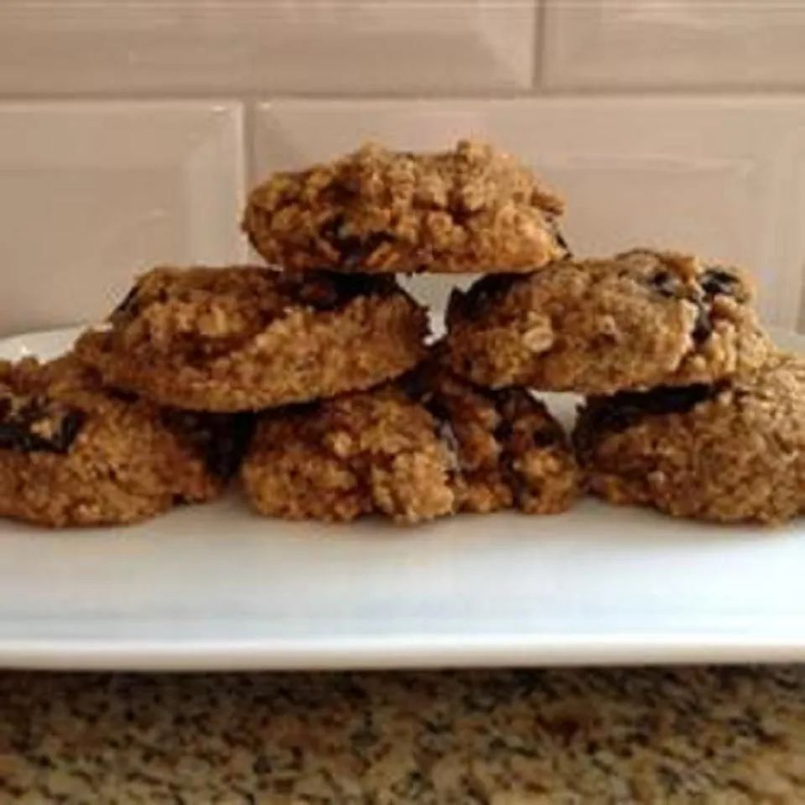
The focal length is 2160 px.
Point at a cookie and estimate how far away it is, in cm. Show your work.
Position in the image: (254, 337)
Endpoints: (75, 347), (425, 329)
Size in the image = √((425 - 75)² + (347 - 329)²) = 350 px
Actual size ≈ 6.8 cm
Distance = focal length × actual size / size in the image = 2160 × 6.8 / 350 = 42.0 cm
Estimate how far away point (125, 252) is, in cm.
53.4
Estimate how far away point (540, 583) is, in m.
0.404
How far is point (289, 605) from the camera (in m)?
0.394
